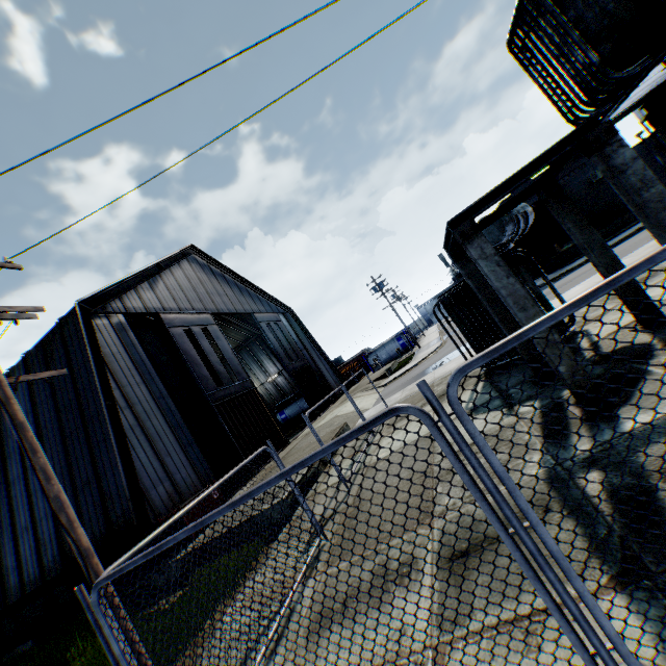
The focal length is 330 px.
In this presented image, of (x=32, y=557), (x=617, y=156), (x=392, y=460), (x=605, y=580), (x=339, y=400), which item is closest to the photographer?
(x=605, y=580)

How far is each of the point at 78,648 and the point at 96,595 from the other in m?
10.3

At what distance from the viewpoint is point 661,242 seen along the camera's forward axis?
4.82 meters

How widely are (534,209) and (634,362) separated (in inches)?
1272

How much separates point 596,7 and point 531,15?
3.18 feet

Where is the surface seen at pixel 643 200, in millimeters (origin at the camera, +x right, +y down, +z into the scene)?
(4358, -1861, 4672)

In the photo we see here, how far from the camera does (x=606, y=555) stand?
9.41 feet

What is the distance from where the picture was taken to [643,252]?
1317 centimetres

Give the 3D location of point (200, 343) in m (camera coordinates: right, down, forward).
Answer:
(-8.10, 0.67, 20.33)

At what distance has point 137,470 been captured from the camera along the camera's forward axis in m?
12.9

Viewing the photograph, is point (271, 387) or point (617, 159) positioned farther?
point (271, 387)

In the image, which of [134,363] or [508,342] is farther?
[134,363]

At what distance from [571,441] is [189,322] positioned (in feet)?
66.7

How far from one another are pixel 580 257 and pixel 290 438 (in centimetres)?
2595

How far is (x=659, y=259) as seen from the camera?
1720 millimetres

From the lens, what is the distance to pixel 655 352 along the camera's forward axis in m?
5.52

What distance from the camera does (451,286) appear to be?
1012 cm

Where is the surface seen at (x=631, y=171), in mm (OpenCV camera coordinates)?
(4200, -2280, 4691)

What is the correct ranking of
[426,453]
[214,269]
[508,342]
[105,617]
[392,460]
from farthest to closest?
[214,269] > [392,460] > [426,453] > [105,617] > [508,342]

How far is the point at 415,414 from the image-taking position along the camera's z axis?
2.12 meters

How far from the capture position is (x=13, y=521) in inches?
566

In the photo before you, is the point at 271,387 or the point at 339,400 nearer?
the point at 339,400

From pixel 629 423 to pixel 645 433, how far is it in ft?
1.20
